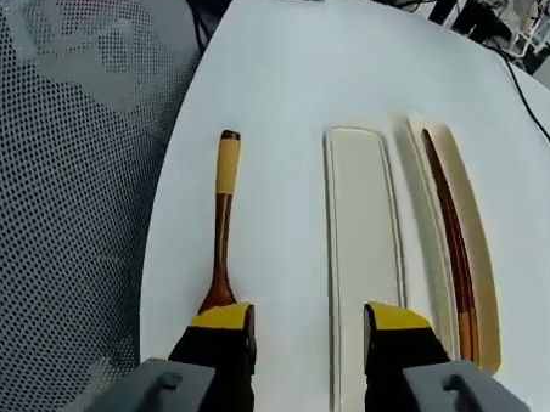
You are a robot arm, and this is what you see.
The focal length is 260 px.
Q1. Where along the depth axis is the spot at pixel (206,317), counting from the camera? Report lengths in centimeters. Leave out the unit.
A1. 9.5

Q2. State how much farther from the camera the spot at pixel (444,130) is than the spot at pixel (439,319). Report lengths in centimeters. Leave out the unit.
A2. 4.9

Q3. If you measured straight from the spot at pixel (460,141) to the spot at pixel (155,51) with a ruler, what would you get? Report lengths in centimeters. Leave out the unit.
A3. 32.6

